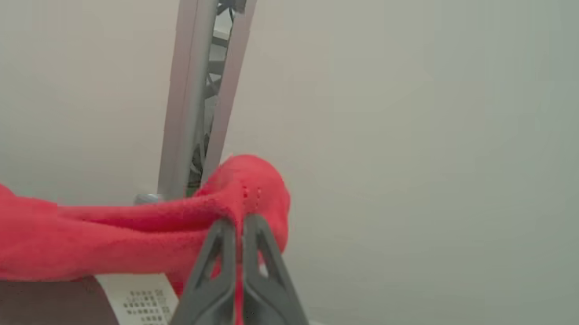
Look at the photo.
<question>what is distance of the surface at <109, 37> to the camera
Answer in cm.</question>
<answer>37.5 cm</answer>
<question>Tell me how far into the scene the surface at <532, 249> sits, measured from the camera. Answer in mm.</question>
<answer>433 mm</answer>
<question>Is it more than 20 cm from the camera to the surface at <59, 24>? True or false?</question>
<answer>true</answer>
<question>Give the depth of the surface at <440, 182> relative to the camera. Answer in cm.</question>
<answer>42.0 cm</answer>
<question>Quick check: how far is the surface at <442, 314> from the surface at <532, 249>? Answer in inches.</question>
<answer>4.9 in</answer>
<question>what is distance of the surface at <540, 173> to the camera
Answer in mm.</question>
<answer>403 mm</answer>
